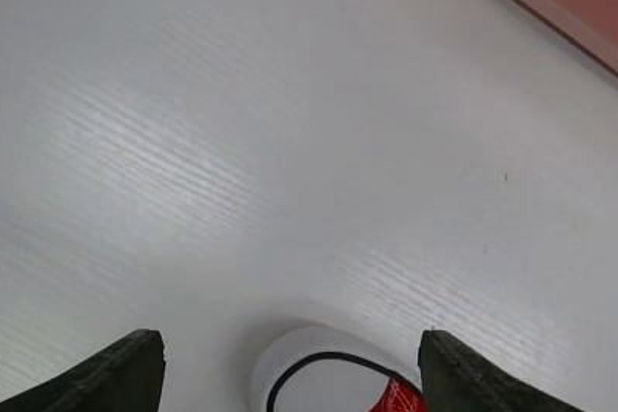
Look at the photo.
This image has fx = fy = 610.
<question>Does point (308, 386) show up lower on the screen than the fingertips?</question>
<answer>Yes.</answer>
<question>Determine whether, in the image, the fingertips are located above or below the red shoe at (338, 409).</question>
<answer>The fingertips appear above the red shoe at (338, 409) in the image.</answer>
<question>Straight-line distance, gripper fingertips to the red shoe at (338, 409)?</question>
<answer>The separation between the fingertips and the red shoe at (338, 409) measures 18.2 cm.</answer>
